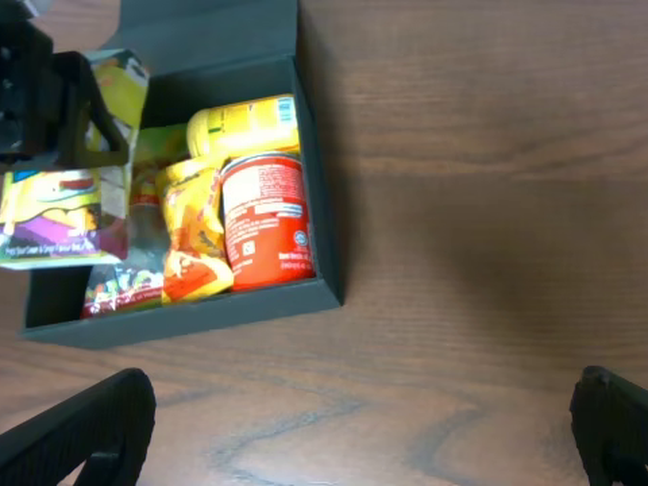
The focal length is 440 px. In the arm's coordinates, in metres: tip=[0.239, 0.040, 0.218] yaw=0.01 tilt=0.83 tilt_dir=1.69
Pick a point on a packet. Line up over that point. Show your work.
Packet: pixel (64, 203)
Where the gripper would land: (396, 416)
Offset right in the image ~ -0.193 m
Offset up in the image ~ 0.117 m
Image right, in the arm's axes = (cos(yaw), sin(yaw)) = (cos(0.01), sin(0.01)) = (1.000, 0.010)
Image up, in the arm's axes = (-sin(yaw), cos(yaw)) = (-0.010, 1.000)
Move = offset right * image right + offset up * image up = -0.193 * (1.000, 0.010) + 0.117 * (-0.010, 1.000) = (-0.194, 0.115) m
Goal = tip + move = (0.239, 0.040) + (-0.194, 0.115) = (0.045, 0.155) m
Distance to move = sqrt((-0.194)**2 + 0.115**2) = 0.226 m
Lined up before moving (within 0.02 m)? 0.226 >= 0.02, so no
